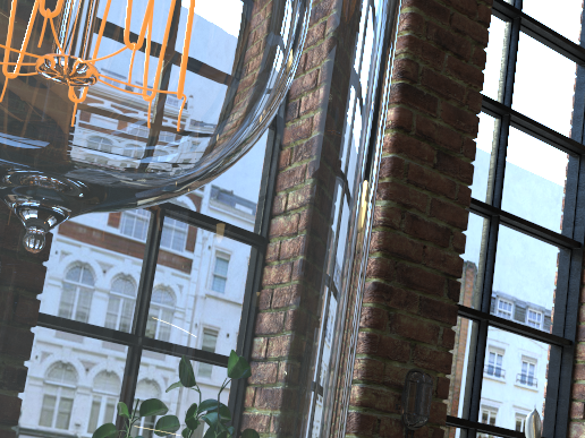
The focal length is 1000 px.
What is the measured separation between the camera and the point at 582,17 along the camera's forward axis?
3763 millimetres

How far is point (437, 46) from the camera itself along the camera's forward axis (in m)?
2.78

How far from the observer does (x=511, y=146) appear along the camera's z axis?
343 centimetres

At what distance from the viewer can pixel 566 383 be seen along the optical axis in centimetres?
347

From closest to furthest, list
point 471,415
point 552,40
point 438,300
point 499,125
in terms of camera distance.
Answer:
point 438,300, point 471,415, point 499,125, point 552,40

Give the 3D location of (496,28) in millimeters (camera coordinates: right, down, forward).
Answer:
(657, -621, 3430)

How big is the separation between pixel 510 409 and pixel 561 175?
84 centimetres

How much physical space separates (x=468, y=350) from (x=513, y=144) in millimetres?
719

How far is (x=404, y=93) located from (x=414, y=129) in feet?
0.32

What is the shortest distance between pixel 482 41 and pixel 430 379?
38.5 inches

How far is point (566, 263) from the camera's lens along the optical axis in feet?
11.7

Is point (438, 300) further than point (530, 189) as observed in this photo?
No

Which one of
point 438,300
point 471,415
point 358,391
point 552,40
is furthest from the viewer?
point 552,40

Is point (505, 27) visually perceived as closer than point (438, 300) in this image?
No

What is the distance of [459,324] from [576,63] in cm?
113

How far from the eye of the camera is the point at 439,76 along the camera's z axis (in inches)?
109

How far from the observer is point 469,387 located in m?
3.18

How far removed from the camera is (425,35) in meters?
2.75

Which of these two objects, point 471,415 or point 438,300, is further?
point 471,415

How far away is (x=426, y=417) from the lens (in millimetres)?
2519

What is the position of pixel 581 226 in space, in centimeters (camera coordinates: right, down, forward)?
(98, 3, 360)

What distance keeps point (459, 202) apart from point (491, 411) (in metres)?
0.83

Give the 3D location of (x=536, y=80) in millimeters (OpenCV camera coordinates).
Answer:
(818, -465, 3552)
